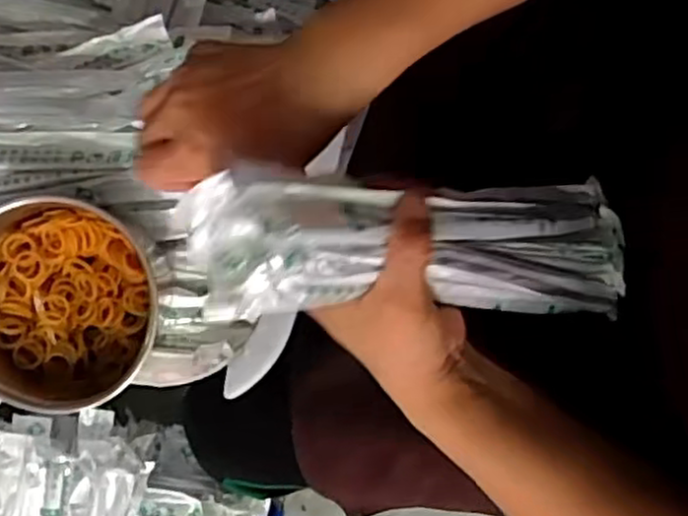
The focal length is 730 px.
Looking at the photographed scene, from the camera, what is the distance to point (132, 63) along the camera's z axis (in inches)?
19.56

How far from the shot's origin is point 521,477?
1.128ft

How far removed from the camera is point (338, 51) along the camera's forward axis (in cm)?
33.9

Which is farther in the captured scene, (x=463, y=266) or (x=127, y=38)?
(x=127, y=38)

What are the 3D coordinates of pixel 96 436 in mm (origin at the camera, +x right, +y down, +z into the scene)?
(-196, 142, 575)

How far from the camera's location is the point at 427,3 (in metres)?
0.339

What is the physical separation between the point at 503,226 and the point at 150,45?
28.0 centimetres

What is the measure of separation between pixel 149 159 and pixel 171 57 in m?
0.160

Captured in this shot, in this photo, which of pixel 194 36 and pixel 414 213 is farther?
pixel 194 36

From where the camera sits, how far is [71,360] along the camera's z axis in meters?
0.486

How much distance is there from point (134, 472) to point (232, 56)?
0.348m

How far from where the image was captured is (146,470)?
1.888ft

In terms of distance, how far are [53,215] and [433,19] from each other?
0.277 m

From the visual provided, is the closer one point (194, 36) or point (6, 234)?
point (6, 234)

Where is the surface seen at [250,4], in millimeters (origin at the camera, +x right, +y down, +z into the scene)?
(-74, -202, 578)

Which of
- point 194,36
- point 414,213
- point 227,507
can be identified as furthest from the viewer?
point 227,507

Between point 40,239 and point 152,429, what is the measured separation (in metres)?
0.267

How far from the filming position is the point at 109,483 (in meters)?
0.551

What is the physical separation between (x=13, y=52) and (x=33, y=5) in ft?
0.166

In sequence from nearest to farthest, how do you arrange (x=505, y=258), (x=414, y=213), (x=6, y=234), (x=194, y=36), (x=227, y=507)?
(x=414, y=213), (x=505, y=258), (x=6, y=234), (x=194, y=36), (x=227, y=507)

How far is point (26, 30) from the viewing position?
55.0 centimetres

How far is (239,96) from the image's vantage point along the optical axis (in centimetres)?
34.1

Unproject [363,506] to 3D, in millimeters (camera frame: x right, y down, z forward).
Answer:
(14, 180, 527)
